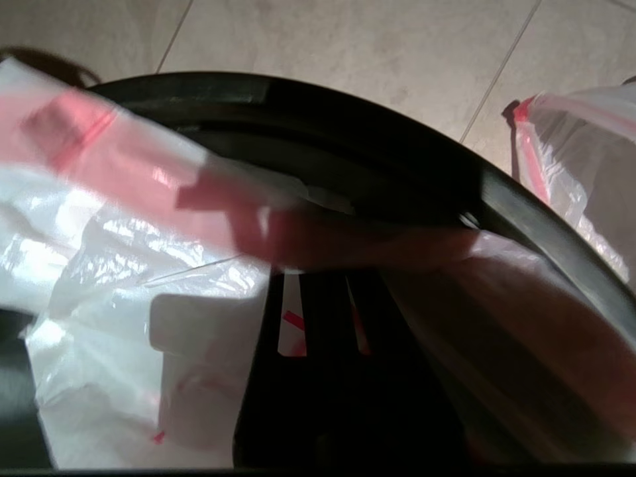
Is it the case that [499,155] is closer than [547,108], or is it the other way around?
[547,108]

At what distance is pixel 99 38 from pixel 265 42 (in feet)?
0.585

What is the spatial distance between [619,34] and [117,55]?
19.18 inches

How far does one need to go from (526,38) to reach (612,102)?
127mm

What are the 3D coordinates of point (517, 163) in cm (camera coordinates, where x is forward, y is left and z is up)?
(41.7, -18.6, 7.0)

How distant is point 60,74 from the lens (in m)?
0.435

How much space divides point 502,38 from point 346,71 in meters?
0.148

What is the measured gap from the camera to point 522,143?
0.402 metres

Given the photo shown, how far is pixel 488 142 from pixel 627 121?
0.128 metres

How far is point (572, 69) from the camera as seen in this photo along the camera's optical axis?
414 mm

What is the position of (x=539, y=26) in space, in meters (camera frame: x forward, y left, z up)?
(0.415, -0.206, 0.199)

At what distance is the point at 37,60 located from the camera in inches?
17.09

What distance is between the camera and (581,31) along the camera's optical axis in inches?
16.27

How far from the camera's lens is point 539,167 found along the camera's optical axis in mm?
396

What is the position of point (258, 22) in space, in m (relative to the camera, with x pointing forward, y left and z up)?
(0.425, 0.062, 0.218)

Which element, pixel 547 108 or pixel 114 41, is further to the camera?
pixel 114 41

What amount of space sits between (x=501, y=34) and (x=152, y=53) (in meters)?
0.345

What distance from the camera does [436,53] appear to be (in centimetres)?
41.9

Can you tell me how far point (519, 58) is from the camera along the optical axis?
41.6 centimetres

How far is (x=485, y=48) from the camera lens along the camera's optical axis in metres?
0.417
